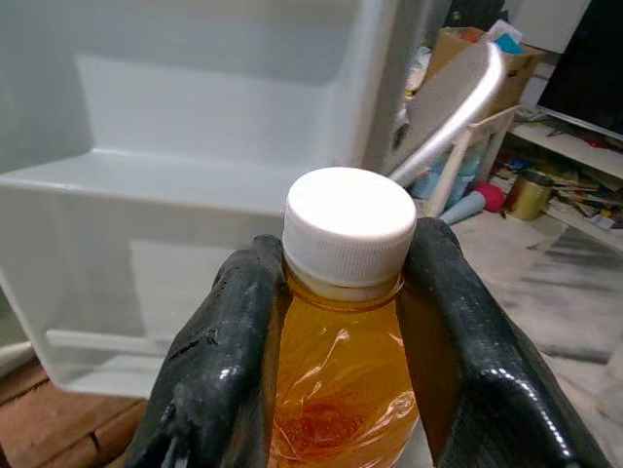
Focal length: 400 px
The vector from the orange juice bottle @ [344, 370] to the white cap @ [351, 227] has a length of 0.045 metres.
The z-distance from the camera to the orange juice bottle @ [344, 370] is 0.100 metres.
The straight-line distance between the spot at pixel [253, 104] and the spot at pixel [77, 254] is 0.298 metres.
The z-distance from the camera to the spot at pixel [358, 29] is 0.303 metres.
